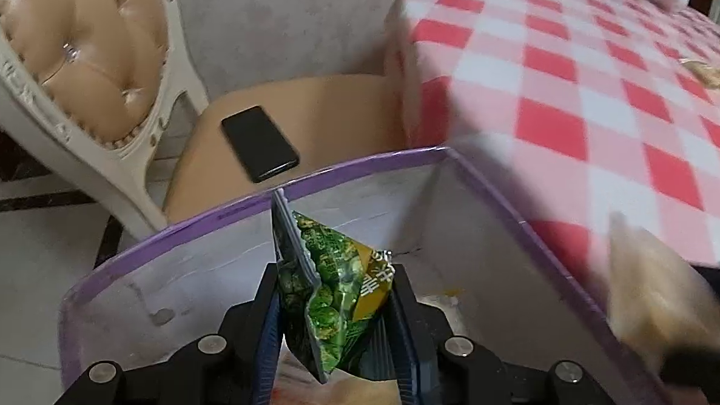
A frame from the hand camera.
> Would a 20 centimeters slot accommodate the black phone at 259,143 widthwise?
yes
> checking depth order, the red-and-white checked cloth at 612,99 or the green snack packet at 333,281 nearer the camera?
the green snack packet
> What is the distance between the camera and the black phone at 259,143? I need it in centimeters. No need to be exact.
about 57 centimeters
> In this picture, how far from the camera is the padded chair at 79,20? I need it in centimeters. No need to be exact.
about 33 centimeters
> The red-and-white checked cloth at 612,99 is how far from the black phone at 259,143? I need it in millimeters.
about 478 millimeters
